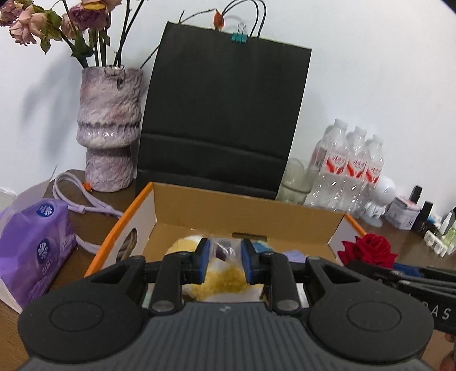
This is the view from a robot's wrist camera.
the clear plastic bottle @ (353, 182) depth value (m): 0.447
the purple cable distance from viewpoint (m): 0.321
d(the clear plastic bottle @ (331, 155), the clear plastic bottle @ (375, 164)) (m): 0.142
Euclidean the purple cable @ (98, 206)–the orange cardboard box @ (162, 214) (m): 0.121
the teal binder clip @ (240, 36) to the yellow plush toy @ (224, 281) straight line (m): 0.358
